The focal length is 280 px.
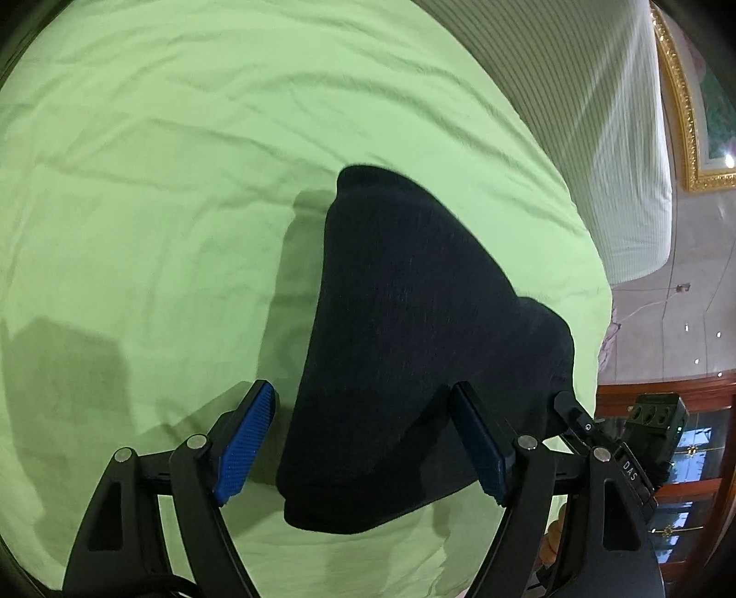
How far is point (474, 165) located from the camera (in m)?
0.192

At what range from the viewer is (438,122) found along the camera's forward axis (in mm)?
186

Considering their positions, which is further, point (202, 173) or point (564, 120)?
point (564, 120)

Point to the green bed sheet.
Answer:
(162,184)

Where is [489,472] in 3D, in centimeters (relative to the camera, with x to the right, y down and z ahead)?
(3.9, 5.3, 7.2)

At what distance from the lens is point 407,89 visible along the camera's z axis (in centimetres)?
18.2

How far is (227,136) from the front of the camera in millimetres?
144

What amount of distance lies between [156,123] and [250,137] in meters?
0.073

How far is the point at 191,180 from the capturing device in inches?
5.26

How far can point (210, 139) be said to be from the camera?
0.139 meters

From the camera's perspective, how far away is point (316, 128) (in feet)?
0.536

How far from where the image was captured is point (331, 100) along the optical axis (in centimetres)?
16.8

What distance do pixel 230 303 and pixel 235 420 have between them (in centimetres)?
6.9

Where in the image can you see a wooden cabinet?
[690,460]

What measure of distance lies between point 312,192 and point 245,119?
0.077 m

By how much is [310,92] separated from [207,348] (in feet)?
0.623

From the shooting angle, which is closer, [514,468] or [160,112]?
[514,468]

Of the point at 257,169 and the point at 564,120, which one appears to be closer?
the point at 257,169

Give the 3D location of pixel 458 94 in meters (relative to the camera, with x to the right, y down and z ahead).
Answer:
(0.084, -0.191, 0.192)
